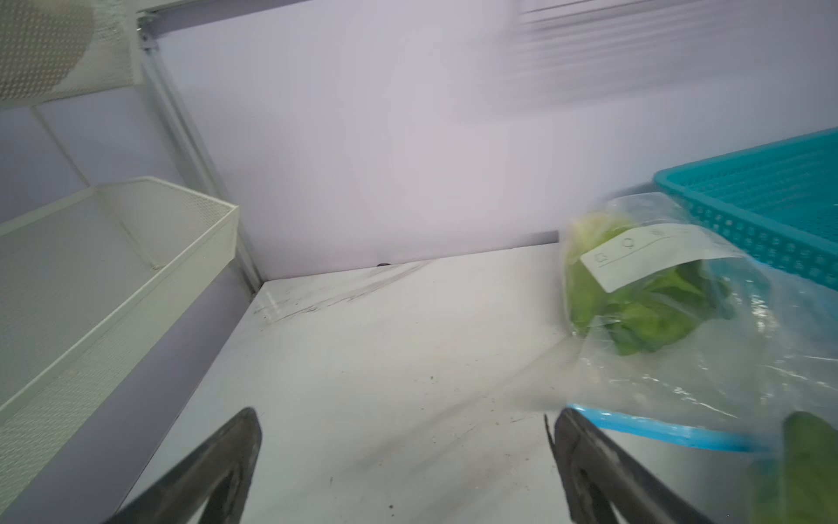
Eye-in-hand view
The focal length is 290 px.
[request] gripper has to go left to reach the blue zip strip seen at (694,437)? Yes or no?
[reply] No
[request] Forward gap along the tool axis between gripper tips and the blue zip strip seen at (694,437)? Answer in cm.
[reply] 6.3 centimeters
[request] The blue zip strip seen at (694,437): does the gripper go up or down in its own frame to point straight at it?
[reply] Down
